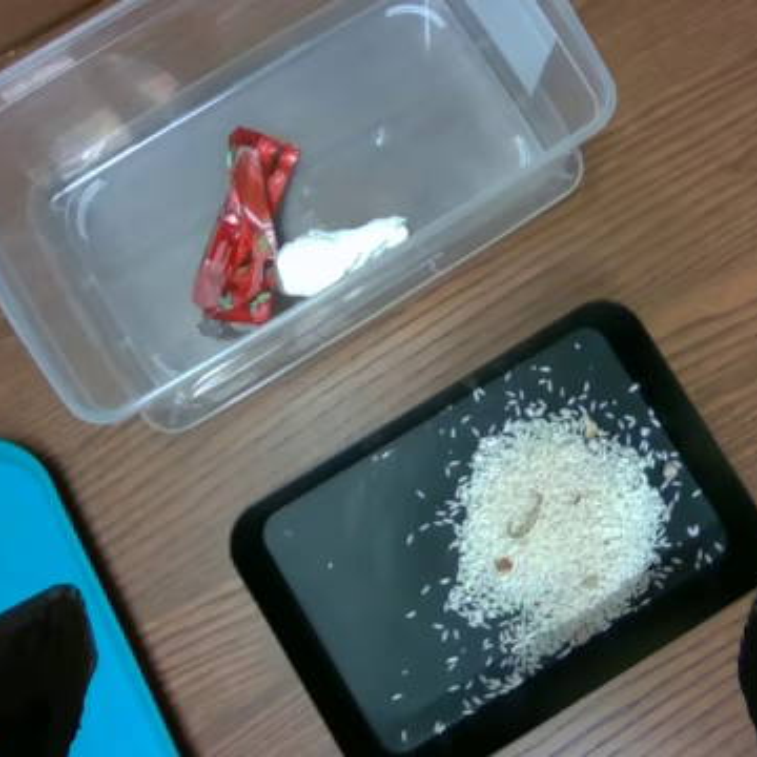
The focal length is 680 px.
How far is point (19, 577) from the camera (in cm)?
42.1
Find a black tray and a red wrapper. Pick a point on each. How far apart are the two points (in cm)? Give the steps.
Black tray: at (337, 570), depth ≈ 42.1 cm
Red wrapper: at (238, 280), depth ≈ 39.7 cm
Gap across the image ≈ 18.4 cm
Depth gap = 42.1 − 39.7 = 2.4 cm
Total distance = √(gap across the image² + depth gap²) = √(18.4² + 2.4²) = 18.6 cm
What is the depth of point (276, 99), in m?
0.442
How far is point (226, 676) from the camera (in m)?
0.418
